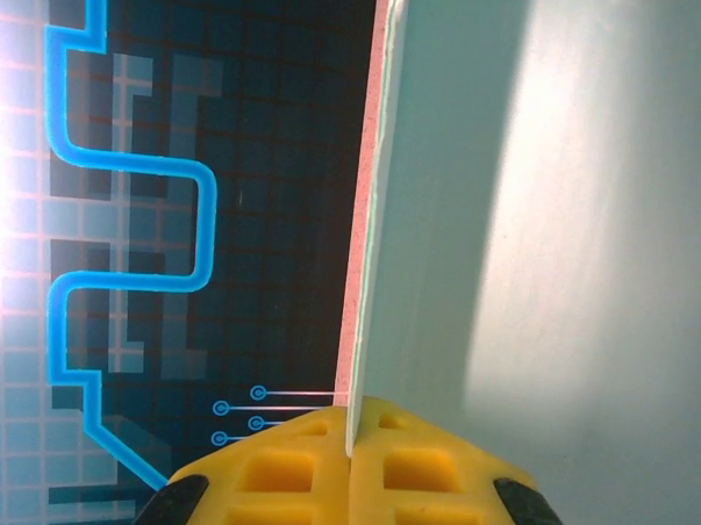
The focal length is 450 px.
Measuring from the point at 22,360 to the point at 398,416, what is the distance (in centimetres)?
49.1

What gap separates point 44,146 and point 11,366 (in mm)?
217

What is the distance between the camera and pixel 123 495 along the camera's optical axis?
0.49 m

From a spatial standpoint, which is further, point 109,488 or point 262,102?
point 109,488

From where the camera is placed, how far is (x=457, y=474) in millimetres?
66

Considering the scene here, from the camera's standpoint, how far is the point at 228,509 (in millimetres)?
57

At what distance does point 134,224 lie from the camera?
43.6 centimetres

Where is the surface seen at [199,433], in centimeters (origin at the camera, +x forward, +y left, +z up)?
(49.1, 16.5, -18.8)

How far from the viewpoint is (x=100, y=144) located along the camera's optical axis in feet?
1.37

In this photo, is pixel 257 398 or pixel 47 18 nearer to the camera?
pixel 47 18

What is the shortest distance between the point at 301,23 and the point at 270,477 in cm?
45.0

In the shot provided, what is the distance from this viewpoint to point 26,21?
38.5 centimetres

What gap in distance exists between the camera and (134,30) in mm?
404

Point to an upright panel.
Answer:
(531, 216)

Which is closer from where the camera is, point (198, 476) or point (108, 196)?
point (198, 476)

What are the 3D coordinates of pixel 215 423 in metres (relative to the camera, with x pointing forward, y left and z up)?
(0.493, 0.148, -0.177)

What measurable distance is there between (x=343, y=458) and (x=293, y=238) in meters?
0.41

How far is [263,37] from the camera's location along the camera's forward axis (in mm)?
429
